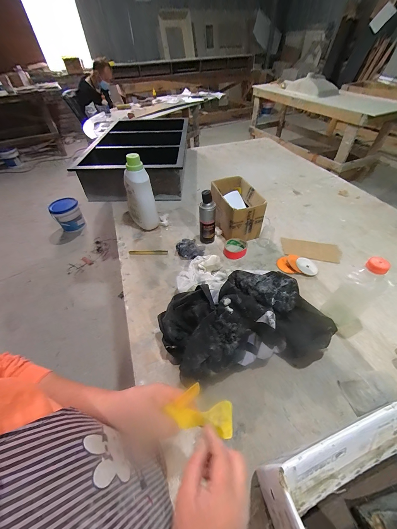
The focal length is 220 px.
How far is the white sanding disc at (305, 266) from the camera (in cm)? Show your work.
Edges: (299, 257), (314, 276)
True size ≈ 8.3 cm
Apparent size = √((314 - 299)² + (276 - 257)²) = 24 px
Depth = focal length · true size / apparent size = 220 · 8.3 / 24 = 76.1 cm
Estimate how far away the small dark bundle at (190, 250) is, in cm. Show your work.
Edges: (175, 249), (205, 249)
True size ≈ 11.1 cm
Apparent size = 205 - 175 = 30 px
Depth = focal length · true size / apparent size = 220 · 11.1 / 30 = 81.4 cm
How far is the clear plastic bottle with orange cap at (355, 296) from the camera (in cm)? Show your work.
Edges: (387, 261), (331, 319)
True size ≈ 20.4 cm
Apparent size = √((387 - 331)² + (319 - 261)²) = 81 px
Depth = focal length · true size / apparent size = 220 · 20.4 / 81 = 55.4 cm
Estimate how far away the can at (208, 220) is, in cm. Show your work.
Edges: (207, 189), (207, 244)
True size ≈ 20.0 cm
Apparent size = 244 - 189 = 55 px
Depth = focal length · true size / apparent size = 220 · 20.0 / 55 = 80.0 cm
